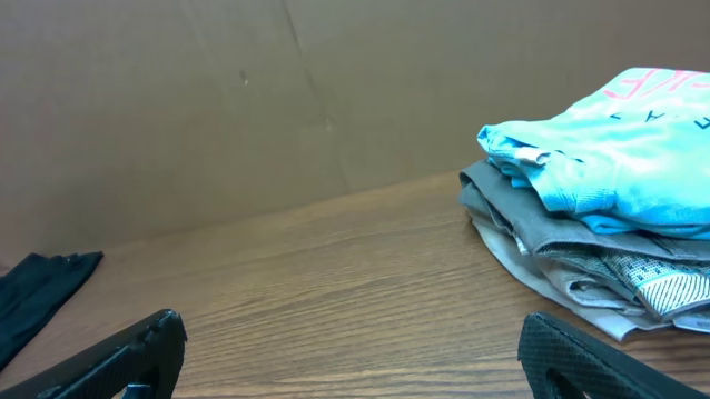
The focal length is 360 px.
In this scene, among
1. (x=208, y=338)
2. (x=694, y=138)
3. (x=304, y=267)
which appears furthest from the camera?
(x=304, y=267)

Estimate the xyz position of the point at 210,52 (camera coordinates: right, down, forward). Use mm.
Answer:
(-221, -226, 548)

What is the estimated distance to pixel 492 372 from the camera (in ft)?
0.91

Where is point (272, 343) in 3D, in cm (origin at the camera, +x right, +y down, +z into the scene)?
(-8.5, 14.8, 36.9)

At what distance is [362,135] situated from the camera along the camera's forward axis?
1.955 ft

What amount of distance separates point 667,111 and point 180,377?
0.51m

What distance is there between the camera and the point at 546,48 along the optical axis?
1.685 feet

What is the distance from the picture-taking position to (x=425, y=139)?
59.2 cm

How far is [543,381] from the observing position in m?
0.09

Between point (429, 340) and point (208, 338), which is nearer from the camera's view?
point (429, 340)

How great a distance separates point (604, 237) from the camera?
0.26m

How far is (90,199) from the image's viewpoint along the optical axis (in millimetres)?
698

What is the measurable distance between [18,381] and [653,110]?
0.74 metres

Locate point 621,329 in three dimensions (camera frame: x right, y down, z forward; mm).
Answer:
(197, 96, 266)

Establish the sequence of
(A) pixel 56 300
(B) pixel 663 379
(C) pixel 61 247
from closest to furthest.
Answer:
(B) pixel 663 379 < (A) pixel 56 300 < (C) pixel 61 247

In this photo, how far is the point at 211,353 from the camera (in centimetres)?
38.1

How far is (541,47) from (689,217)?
37.0cm

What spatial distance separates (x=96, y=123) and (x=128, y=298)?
0.31 metres

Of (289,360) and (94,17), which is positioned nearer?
(289,360)

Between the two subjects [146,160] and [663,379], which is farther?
[146,160]

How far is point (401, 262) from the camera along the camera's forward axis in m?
0.43

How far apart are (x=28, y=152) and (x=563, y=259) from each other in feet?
2.83

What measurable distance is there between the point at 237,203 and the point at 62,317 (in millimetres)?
315
